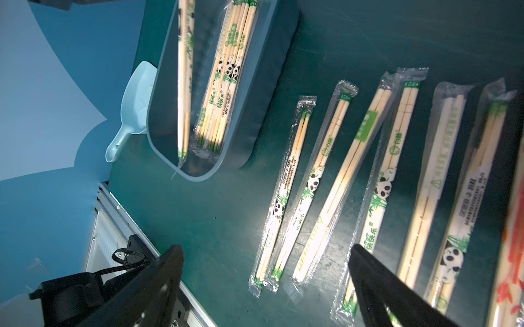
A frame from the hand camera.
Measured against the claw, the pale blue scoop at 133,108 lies left.
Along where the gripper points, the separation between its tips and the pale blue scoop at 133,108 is 33.6 cm.
